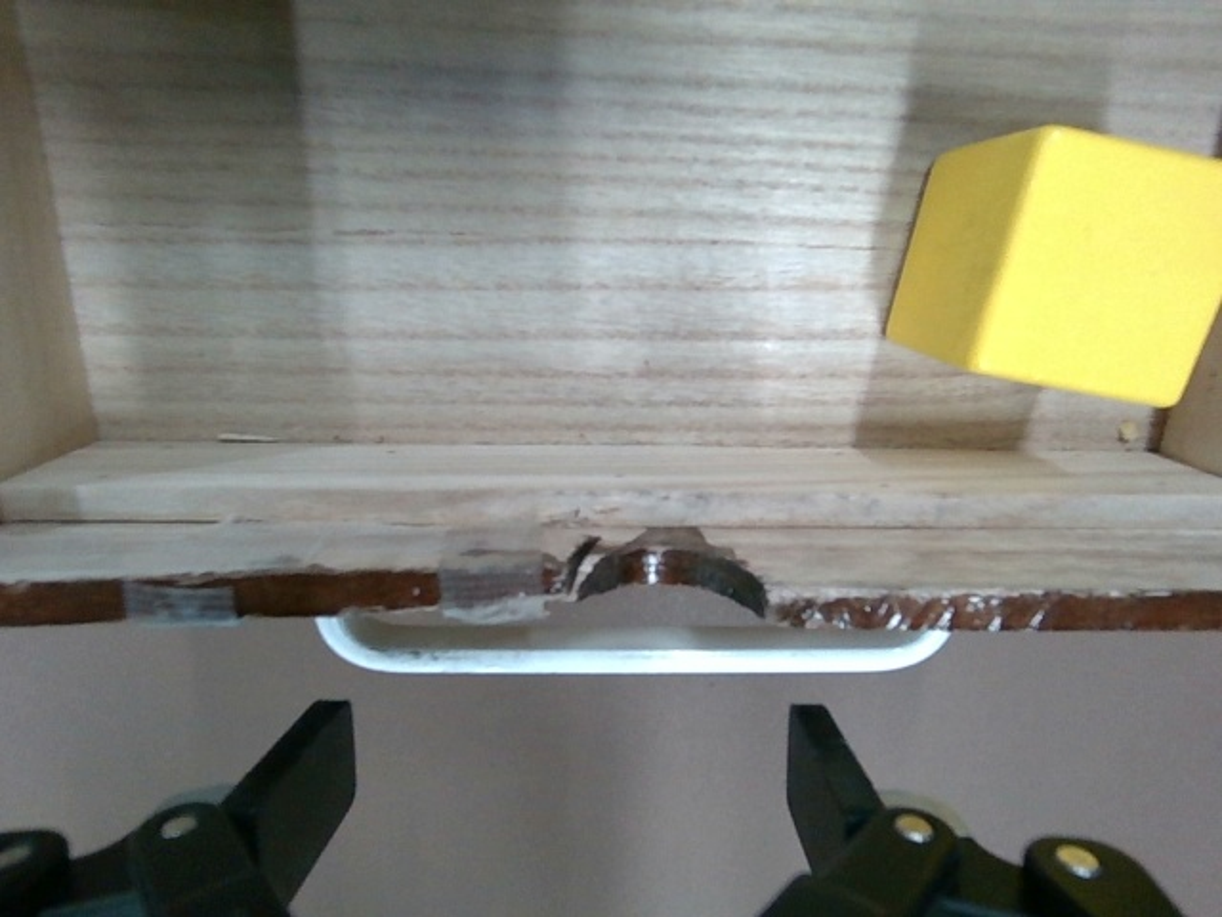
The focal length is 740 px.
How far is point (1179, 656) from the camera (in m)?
0.361
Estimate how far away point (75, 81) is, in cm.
17.8
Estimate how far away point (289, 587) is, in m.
0.140
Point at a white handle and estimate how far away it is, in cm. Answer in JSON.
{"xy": [632, 650], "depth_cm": 19.4}
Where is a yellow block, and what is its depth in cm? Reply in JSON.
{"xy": [1060, 258], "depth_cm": 14.9}
